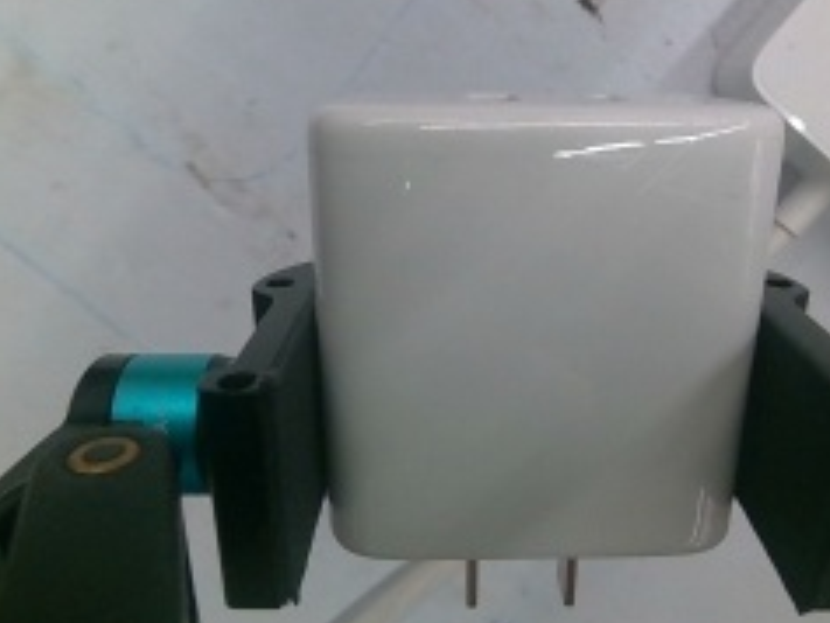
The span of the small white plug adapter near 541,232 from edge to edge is 49 mm.
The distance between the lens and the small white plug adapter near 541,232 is 81 mm.
